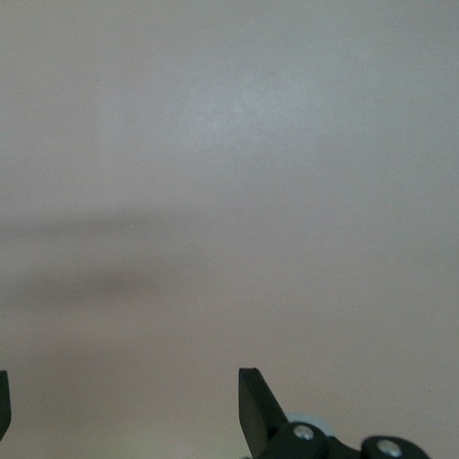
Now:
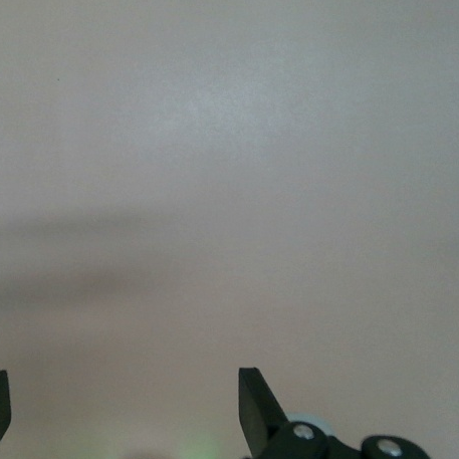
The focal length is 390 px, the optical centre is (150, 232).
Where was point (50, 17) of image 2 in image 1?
[91, 15]
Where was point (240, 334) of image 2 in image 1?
[283, 349]
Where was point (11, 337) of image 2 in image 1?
[43, 346]
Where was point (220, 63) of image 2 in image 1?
[268, 62]
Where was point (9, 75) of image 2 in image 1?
[47, 76]
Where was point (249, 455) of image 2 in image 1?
on the gripper
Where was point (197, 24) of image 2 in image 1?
[244, 21]
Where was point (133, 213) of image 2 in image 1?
[172, 219]
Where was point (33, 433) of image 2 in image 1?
[64, 444]
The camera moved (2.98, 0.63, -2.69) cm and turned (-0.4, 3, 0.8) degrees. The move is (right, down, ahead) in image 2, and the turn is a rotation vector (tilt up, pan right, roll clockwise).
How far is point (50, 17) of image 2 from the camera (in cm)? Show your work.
Match in image 1: (91, 15)
Lens distortion: small
With the camera's turn undone = (91, 15) rotated by (0.4, -3, -0.8) degrees = (67, 10)
Shift in x = 67 - 50 = 17 px
Pixels from centre = 67 - 150 = -83 px
Depth = (focal length · move right - pixels from centre · move ahead) / shift = (390 · 2.98 - (-83) · (-2.69)) / 17 = (1162.2 - 223.27) / 17 = 938.93 / 17 = 55.2 cm
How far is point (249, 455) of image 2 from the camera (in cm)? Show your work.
Match in image 1: it moves with the camera, so can't triangulate
Estimated depth ≈ 69.5 cm
